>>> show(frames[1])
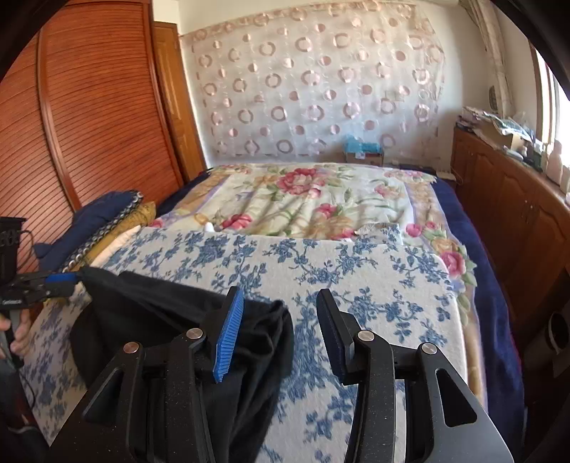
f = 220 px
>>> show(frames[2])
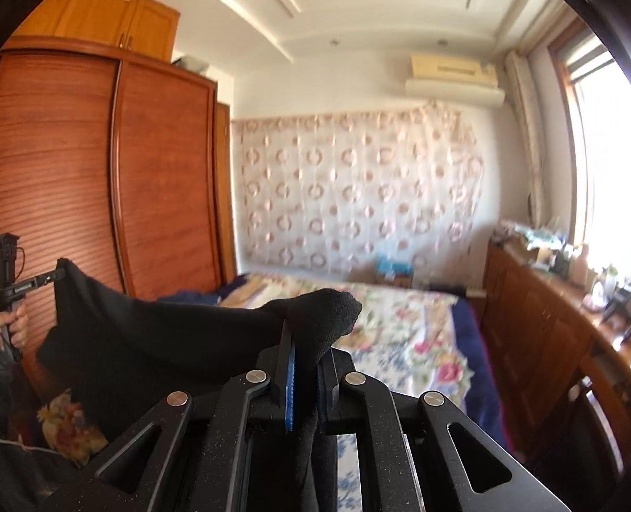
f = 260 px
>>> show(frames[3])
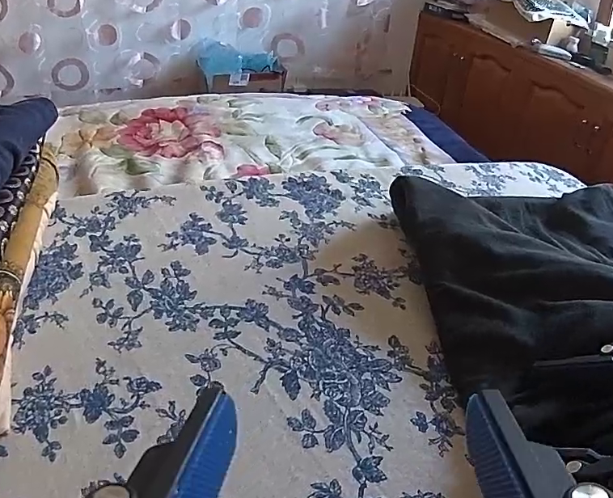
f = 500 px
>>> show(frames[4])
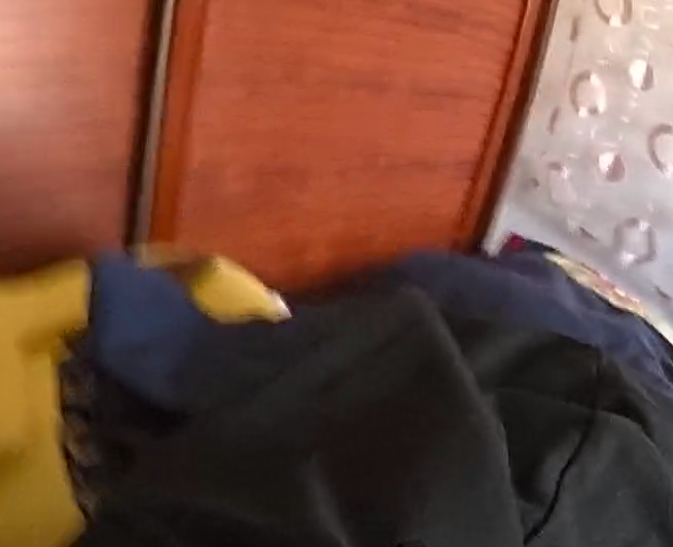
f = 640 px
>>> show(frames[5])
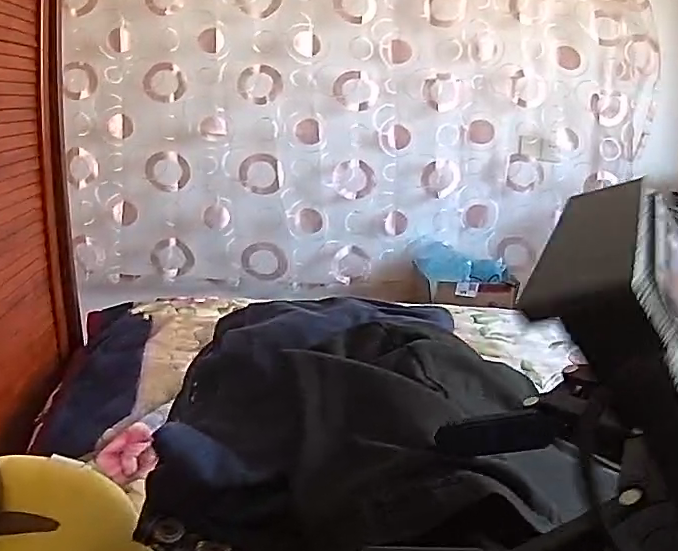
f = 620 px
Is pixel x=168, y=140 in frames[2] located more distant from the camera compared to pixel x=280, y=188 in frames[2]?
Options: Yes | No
No
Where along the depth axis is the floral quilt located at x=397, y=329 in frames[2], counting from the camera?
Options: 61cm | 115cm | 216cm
115cm
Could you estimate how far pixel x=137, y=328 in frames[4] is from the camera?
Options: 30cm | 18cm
18cm
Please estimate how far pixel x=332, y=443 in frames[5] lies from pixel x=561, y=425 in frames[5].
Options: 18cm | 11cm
11cm
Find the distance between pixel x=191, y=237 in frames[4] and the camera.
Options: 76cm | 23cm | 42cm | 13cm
76cm
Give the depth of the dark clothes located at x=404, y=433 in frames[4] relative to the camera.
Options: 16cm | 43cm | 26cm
16cm
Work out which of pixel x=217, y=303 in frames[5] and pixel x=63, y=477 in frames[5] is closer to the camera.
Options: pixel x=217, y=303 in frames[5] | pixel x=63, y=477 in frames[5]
pixel x=63, y=477 in frames[5]
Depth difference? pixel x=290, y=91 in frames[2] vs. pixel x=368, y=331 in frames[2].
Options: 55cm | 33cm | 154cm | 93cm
93cm
